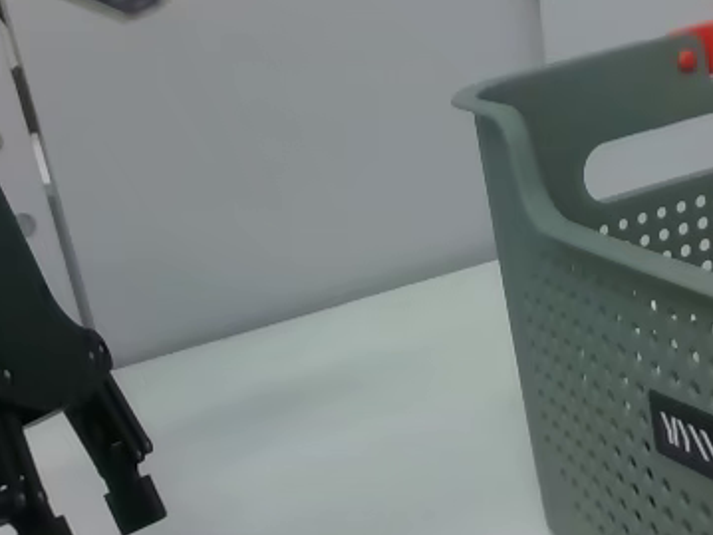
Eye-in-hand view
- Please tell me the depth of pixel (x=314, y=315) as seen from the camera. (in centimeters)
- 86.8 cm
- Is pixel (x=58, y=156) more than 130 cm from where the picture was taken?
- No
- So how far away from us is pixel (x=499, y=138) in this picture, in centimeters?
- 42.5 cm
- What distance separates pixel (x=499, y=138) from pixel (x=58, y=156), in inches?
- 18.4 in
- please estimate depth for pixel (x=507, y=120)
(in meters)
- 0.417 m
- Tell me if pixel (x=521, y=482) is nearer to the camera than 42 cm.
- No
